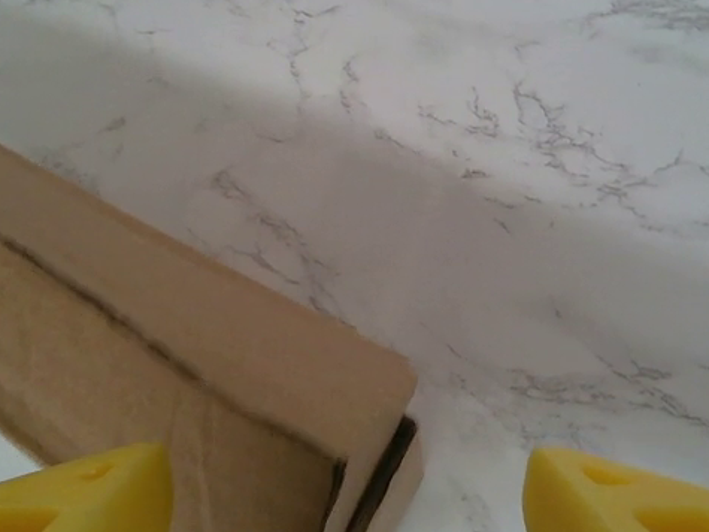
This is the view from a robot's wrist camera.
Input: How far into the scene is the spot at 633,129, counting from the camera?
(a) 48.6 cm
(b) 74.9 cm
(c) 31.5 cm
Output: c
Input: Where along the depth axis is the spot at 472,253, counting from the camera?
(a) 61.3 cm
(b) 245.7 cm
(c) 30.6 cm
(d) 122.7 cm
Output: c
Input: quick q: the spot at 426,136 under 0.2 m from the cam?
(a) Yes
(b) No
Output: b
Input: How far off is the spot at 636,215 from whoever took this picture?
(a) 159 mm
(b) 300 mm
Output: b
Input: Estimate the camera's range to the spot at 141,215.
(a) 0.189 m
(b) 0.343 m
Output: b
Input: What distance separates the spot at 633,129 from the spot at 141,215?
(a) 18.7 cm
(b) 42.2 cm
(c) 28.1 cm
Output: c
